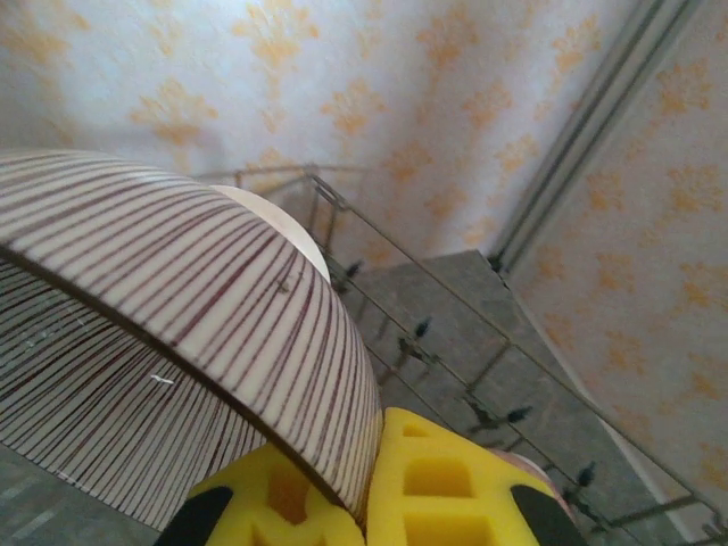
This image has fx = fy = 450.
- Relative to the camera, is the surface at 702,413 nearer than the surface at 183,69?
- No
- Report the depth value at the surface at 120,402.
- Approx. 127 mm
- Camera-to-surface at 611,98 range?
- Approx. 449 mm
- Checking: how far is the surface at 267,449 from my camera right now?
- Approx. 74 mm
